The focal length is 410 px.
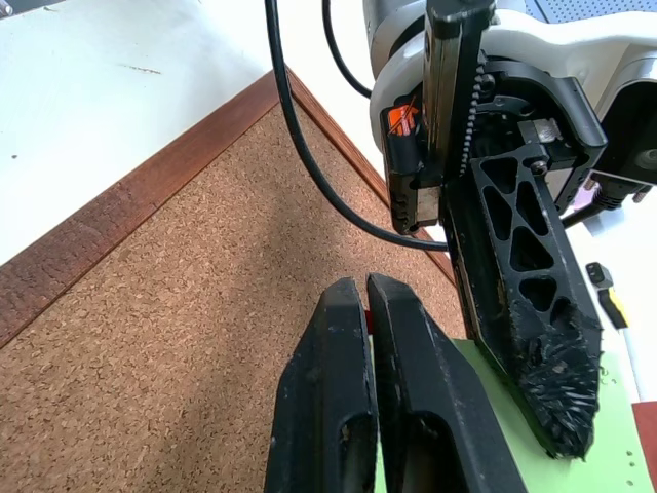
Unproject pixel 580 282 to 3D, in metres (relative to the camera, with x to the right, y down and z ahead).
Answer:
(0.057, 0.008, 0.088)

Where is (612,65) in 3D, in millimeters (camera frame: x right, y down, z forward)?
(87, -55, 119)

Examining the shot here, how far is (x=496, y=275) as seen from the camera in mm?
94

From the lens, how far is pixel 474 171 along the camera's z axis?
0.343ft

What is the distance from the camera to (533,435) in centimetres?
8.4

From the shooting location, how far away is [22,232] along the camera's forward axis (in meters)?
0.136

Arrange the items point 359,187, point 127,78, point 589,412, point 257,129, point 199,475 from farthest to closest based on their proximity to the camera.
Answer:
point 359,187
point 257,129
point 127,78
point 199,475
point 589,412

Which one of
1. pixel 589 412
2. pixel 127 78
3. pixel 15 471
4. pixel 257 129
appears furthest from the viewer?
pixel 257 129

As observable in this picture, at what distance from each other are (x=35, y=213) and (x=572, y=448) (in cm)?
17.2

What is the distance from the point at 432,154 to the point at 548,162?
3.3 cm

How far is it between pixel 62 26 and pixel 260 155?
0.104m

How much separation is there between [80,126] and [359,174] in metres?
0.170

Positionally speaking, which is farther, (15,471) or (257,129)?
(257,129)

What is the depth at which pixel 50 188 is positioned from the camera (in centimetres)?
14.7

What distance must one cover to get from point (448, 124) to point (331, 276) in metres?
0.134

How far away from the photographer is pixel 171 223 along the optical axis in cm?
16.6

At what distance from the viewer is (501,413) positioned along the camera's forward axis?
0.086 metres

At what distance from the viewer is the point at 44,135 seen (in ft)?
0.502

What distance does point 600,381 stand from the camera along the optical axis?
8.9 cm

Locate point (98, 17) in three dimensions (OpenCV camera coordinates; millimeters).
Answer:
(-108, -110, 191)

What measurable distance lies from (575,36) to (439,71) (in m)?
0.057

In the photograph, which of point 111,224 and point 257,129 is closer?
point 111,224
